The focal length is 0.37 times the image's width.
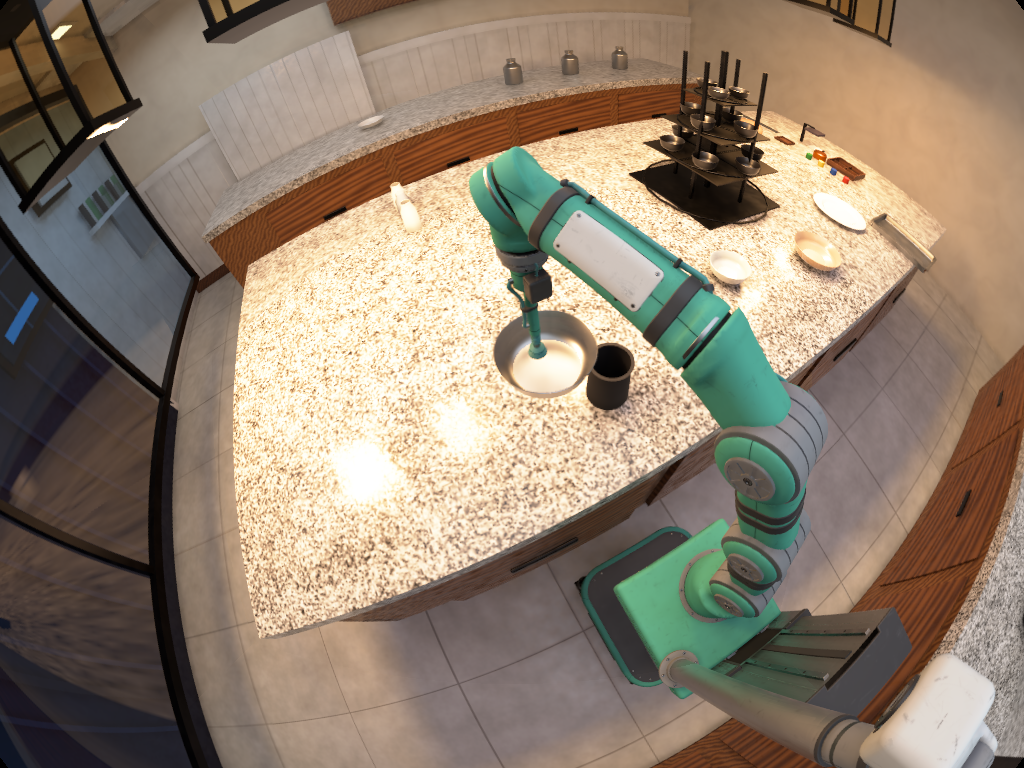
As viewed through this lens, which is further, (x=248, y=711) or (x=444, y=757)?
(x=248, y=711)

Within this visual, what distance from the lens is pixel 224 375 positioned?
252.4 centimetres

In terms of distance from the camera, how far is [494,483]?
0.858 m

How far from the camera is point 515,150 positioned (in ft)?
1.148

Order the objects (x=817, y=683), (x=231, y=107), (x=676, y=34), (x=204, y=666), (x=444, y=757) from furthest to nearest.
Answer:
(x=676, y=34)
(x=231, y=107)
(x=204, y=666)
(x=444, y=757)
(x=817, y=683)

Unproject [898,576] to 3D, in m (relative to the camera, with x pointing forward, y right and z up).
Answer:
(0.938, 1.781, -0.887)

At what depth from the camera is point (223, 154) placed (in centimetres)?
250.2

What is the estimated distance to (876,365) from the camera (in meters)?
1.779

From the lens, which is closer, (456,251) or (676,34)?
(456,251)

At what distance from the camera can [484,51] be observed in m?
2.889

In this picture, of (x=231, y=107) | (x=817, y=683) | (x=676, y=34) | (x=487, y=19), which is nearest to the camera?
(x=817, y=683)

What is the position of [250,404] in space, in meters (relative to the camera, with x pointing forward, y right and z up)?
(1.096, -0.896, -0.070)

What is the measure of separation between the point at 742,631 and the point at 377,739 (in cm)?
166.7

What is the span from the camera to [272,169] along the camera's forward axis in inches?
101.27

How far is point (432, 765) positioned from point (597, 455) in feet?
5.396

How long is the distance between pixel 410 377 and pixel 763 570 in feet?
3.115

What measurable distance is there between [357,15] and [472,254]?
3137 mm

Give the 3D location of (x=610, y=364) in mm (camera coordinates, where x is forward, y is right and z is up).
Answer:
(933, 246, 49)

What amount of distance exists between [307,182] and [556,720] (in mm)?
3585

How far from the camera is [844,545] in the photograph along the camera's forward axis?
1.300 meters

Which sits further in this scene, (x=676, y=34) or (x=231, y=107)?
(x=676, y=34)

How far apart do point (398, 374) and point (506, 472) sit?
1.439 ft

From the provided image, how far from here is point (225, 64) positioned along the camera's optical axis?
1869 millimetres
